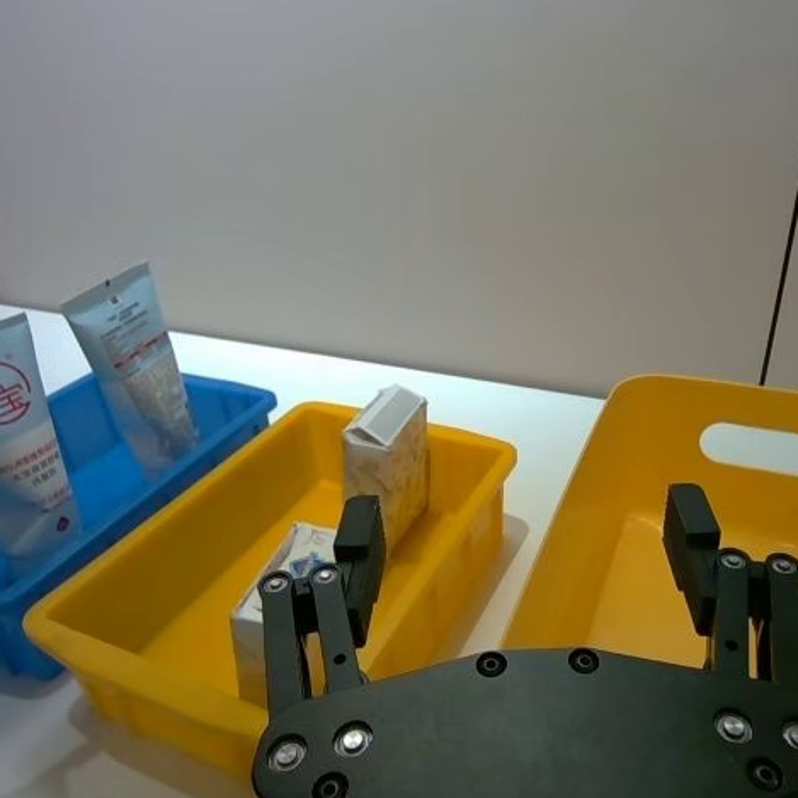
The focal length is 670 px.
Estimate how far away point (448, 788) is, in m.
0.101
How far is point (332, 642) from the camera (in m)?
0.142
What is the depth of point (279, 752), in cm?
10.9
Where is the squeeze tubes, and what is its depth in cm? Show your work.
Position in the image: (130, 351)
Endpoints: (103, 391), (175, 357)
Span in pixels = sqrt((175 - 103)^2 + (391 - 357)^2) = 80 px
True span: about 5.3 cm
Distance from the camera = focal length * true span / span in pixels = 670 * 5.3 / 80 = 44.4 cm
